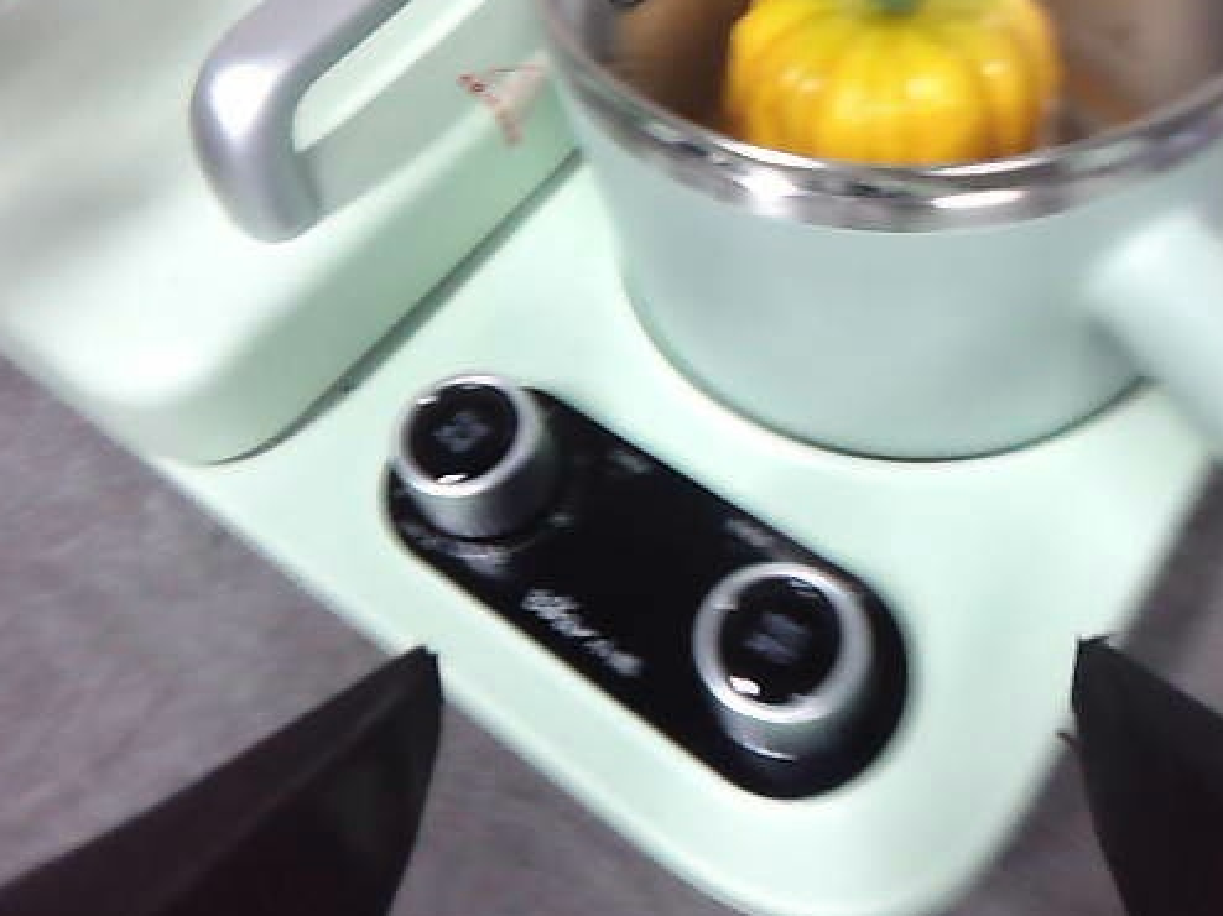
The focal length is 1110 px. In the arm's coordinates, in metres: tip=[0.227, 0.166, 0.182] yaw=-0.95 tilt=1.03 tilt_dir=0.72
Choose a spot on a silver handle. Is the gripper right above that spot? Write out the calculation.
Silver handle: at (256, 75)
Spot straight below the gripper: (840, 913)
Error right in the image ≈ -0.113 m
Error up in the image ≈ 0.156 m
Image right, in the arm's axes = (cos(yaw), sin(yaw)) = (cos(-0.95), sin(-0.95)) = (0.582, -0.813)
Image up, in the arm's axes = (-sin(yaw), cos(yaw)) = (0.813, 0.582)
Move = error right × image right + error up × image up = -0.113 × (0.582, -0.813) + 0.156 × (0.813, 0.582) = (0.061, 0.183) m
Goal = tip + move = (0.227, 0.166) + (0.061, 0.183) = (0.288, 0.349) m
Distance to move = √(0.061² + 0.183²) = 0.193 m
Lined up (within 0.02 m)? 0.193 ≥ 0.02, so no
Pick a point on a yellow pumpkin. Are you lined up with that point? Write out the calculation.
Yellow pumpkin: at (899, 50)
Spot straight below the gripper: (840, 913)
Error right in the image ≈ 0.027 m
Error up in the image ≈ 0.171 m
Image right, in the arm's axes = (cos(yaw), sin(yaw)) = (cos(-0.95), sin(-0.95)) = (0.582, -0.813)
Image up, in the arm's axes = (-sin(yaw), cos(yaw)) = (0.813, 0.582)
Move = error right × image right + error up × image up = 0.027 × (0.582, -0.813) + 0.171 × (0.813, 0.582) = (0.155, 0.078) m
Goal = tip + move = (0.227, 0.166) + (0.155, 0.078) = (0.382, 0.244) m
Distance to move = √(0.155² + 0.078²) = 0.174 m
Lined up (within 0.02 m)? 0.174 ≥ 0.02, so no
